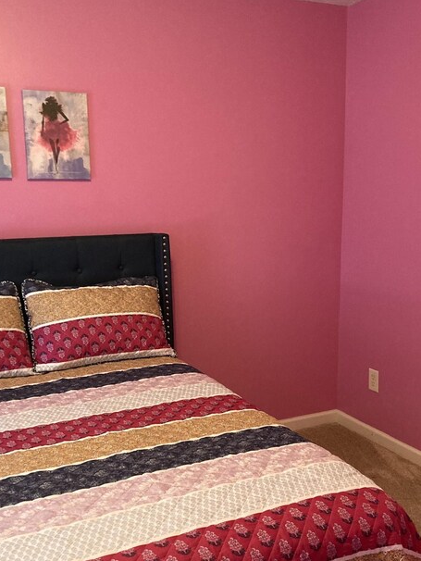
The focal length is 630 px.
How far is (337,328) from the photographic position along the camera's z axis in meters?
3.84

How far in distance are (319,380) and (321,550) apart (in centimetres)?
239

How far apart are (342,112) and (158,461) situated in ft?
8.44

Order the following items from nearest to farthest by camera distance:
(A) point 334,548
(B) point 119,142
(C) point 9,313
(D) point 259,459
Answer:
(A) point 334,548 → (D) point 259,459 → (C) point 9,313 → (B) point 119,142

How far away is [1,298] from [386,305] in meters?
2.00

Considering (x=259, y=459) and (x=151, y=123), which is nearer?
(x=259, y=459)

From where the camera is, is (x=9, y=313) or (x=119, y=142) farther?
(x=119, y=142)

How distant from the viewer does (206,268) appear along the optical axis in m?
3.42

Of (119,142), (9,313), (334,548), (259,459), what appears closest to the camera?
(334,548)

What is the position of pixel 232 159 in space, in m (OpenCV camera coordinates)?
(0.12, -0.64, 3.41)

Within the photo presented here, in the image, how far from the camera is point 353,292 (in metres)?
3.71

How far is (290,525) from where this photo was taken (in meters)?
1.48

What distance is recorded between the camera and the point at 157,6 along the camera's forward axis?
313cm

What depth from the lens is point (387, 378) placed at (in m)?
3.46

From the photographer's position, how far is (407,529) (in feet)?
5.28

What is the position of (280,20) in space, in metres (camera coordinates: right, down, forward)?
(0.37, -1.36, 3.42)

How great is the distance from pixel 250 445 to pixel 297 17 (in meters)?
2.51

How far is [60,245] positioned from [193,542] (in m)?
1.88

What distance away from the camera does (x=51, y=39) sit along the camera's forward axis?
2951mm

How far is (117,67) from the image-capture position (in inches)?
122

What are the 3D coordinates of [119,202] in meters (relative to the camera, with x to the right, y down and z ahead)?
(-0.45, -0.39, 3.19)

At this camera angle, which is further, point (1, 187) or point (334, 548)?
point (1, 187)

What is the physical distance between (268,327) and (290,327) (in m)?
0.14
